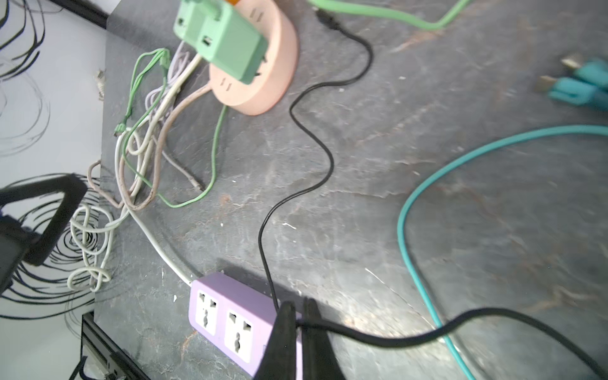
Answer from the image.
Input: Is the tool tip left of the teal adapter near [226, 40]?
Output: no
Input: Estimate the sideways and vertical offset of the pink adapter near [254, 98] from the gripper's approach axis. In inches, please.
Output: 1.5 inches to the left, 2.7 inches up
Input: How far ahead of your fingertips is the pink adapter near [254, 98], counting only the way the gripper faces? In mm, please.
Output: ~155 millimetres
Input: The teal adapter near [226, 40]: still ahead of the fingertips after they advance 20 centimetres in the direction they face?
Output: no
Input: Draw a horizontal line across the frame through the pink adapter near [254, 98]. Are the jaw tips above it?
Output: no
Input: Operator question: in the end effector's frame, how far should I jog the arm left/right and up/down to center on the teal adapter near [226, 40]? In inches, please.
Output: 2.0 inches to the left, 4.3 inches up
